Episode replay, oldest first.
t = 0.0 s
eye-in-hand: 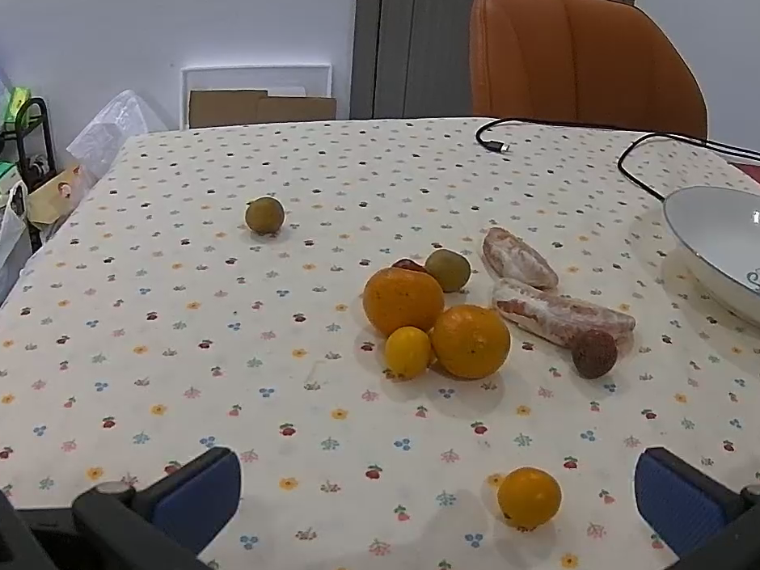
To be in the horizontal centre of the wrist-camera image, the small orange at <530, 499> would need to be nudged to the left.
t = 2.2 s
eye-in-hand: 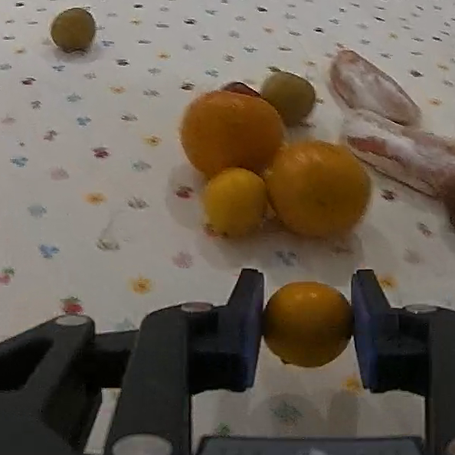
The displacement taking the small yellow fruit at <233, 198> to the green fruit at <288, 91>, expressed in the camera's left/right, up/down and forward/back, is 18 mm right, 47 mm up and 71 mm forward.
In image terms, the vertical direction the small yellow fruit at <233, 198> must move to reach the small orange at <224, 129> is up.
